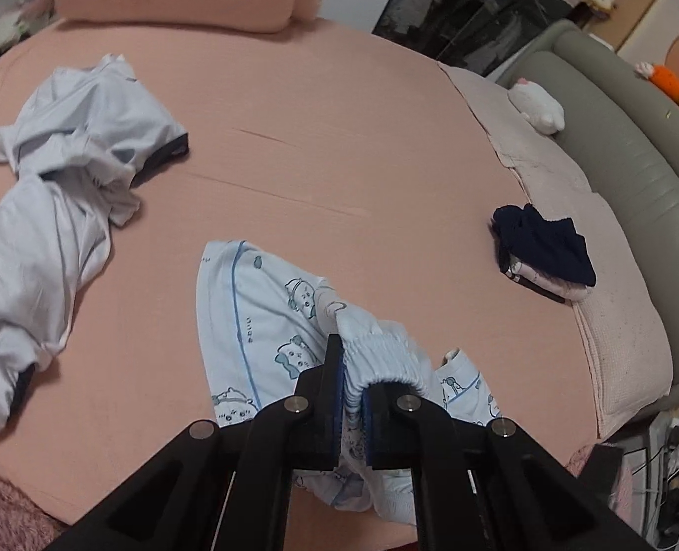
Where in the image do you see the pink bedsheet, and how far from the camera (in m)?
[331, 108], 0.459 m

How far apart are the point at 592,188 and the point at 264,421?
1060 millimetres

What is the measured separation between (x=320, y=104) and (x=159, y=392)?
47.0 cm

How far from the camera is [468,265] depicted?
1.251 feet

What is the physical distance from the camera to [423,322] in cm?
30.7

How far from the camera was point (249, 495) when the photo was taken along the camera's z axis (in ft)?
0.157

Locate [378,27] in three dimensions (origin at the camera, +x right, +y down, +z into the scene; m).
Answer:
(0.208, -1.426, 1.330)

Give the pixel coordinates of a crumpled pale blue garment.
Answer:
(52,173)

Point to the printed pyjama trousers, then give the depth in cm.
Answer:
[261, 322], 24.2 cm

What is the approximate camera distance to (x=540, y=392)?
31.4 cm

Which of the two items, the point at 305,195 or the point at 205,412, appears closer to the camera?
the point at 205,412

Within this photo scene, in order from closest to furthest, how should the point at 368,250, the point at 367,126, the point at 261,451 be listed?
the point at 261,451 → the point at 368,250 → the point at 367,126

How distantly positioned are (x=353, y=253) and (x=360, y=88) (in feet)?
1.395

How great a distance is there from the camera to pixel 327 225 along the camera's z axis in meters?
0.326

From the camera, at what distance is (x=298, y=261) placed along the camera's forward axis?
29.1 cm

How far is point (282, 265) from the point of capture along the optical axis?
10.67 inches

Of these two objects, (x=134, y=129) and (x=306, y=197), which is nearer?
(x=134, y=129)

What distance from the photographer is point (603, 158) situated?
2.123 ft

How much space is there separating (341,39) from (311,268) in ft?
2.657

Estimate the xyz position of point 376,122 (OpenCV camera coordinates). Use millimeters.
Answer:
(62, -263, 483)
